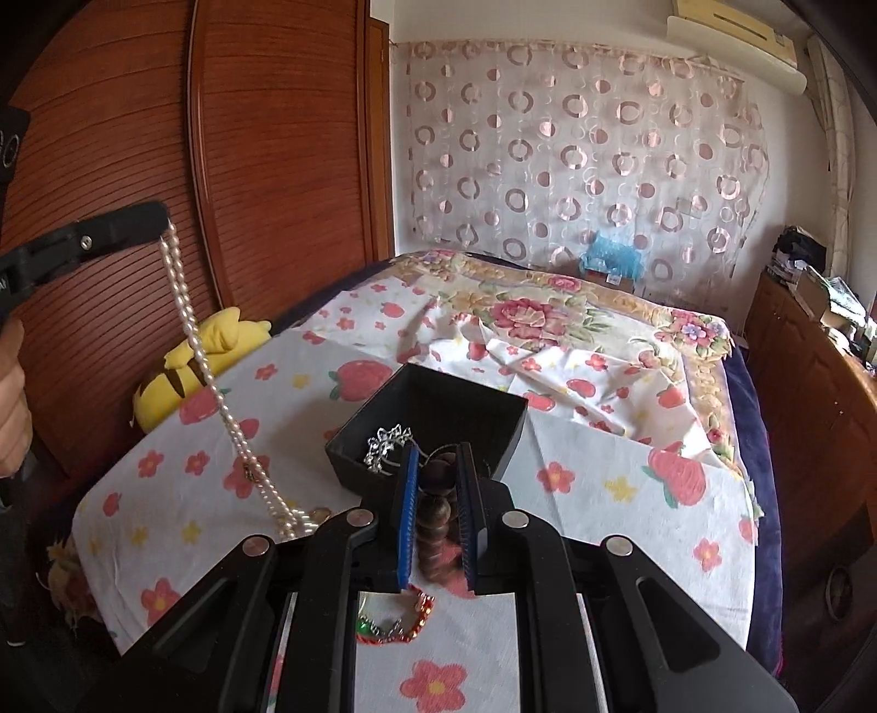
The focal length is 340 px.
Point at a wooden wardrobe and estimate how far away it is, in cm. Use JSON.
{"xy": [248, 164], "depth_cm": 72.9}
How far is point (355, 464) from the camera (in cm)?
24.0
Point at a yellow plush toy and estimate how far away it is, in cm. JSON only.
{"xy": [191, 368], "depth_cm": 57.0}
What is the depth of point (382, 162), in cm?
194.4
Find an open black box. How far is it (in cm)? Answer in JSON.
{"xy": [438, 406], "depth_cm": 33.3}
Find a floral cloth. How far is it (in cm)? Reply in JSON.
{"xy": [603, 471], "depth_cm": 28.7}
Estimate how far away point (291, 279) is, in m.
1.05
